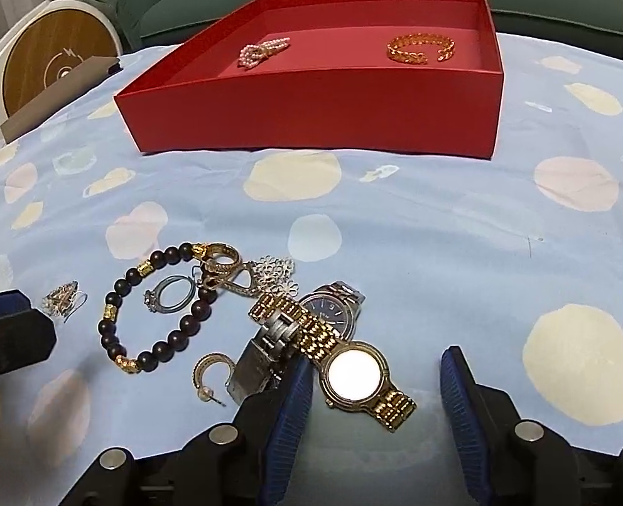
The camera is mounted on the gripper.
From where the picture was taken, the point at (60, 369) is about fifteen centimetres away.
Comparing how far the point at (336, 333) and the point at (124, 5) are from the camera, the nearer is the point at (336, 333).
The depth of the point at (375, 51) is thirty-one centimetres.
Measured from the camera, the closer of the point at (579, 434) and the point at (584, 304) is the point at (579, 434).
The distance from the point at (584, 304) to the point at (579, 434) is five centimetres.
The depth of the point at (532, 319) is twelve centimetres.
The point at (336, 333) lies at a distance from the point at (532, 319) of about seven centimetres.
